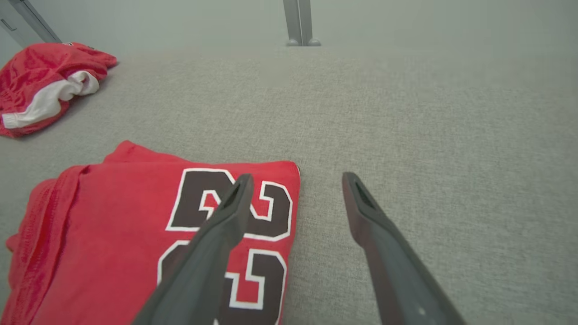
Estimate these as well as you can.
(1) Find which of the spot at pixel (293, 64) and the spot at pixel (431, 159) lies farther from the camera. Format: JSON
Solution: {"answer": "spot at pixel (293, 64)"}
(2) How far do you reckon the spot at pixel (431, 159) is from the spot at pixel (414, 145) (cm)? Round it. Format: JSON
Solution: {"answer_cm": 2}
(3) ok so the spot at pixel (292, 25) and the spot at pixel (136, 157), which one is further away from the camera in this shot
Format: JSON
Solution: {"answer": "spot at pixel (292, 25)"}
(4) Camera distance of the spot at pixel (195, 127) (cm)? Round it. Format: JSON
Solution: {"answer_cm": 25}
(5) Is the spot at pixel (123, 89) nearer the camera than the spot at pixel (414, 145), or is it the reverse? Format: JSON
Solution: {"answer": "spot at pixel (414, 145)"}
